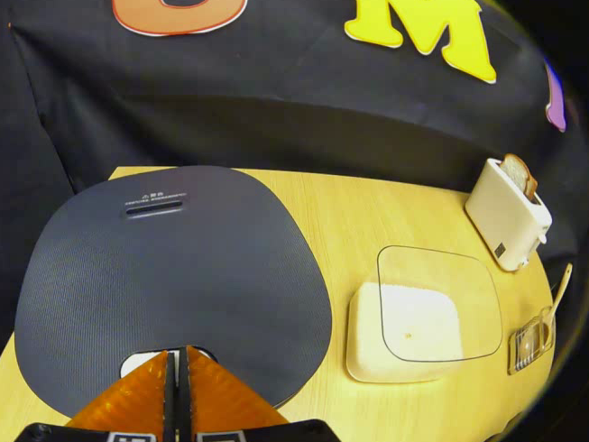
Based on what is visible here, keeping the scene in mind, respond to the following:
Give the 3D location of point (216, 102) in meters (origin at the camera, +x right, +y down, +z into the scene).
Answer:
(-0.129, -0.260, 0.493)

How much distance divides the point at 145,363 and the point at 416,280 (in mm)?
391

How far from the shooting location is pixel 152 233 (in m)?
0.184

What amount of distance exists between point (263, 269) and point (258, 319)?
38 millimetres

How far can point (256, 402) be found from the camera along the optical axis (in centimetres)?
8.8

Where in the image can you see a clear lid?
(418,322)

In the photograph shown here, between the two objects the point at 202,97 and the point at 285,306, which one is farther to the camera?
the point at 202,97

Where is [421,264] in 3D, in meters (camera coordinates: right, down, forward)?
(0.206, 0.069, 0.413)

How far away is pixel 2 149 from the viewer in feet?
1.287

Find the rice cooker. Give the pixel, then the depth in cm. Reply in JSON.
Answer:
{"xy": [169, 286], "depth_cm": 15.9}

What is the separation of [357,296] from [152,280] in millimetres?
255

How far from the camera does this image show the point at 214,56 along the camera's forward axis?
43.0cm

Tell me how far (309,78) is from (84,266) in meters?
0.485

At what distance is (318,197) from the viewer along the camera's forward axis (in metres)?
0.559

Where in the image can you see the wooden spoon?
(562, 287)

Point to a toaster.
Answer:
(508, 214)

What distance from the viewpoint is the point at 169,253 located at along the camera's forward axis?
0.575ft

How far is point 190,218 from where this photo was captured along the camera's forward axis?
0.654 feet

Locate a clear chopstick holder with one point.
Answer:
[533, 342]

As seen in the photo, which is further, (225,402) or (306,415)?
(306,415)

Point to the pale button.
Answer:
(139, 360)

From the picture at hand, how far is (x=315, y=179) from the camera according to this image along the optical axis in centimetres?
61.2

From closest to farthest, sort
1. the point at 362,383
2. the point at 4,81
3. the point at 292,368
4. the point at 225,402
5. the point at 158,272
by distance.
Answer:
1. the point at 225,402
2. the point at 292,368
3. the point at 158,272
4. the point at 362,383
5. the point at 4,81
